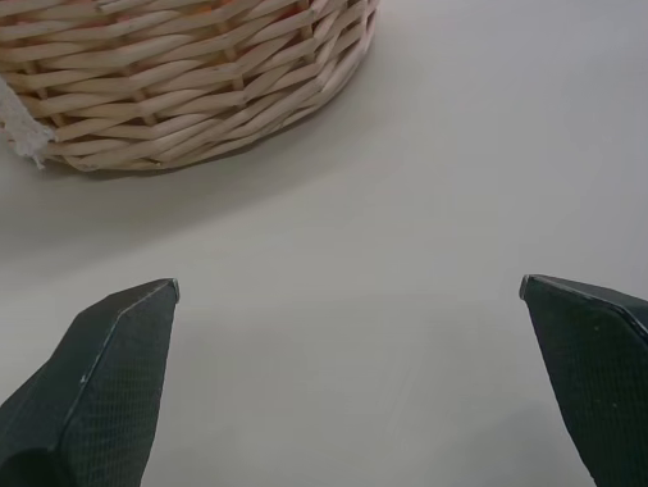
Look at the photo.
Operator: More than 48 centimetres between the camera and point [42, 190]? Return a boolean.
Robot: false
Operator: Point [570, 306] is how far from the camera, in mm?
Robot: approximately 86 millimetres
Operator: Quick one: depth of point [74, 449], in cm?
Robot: approximately 5.6 centimetres
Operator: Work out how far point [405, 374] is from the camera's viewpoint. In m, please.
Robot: approximately 0.121 metres
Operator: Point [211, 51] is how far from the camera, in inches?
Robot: approximately 6.5 inches
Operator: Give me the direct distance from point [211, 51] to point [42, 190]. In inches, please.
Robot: approximately 3.7 inches
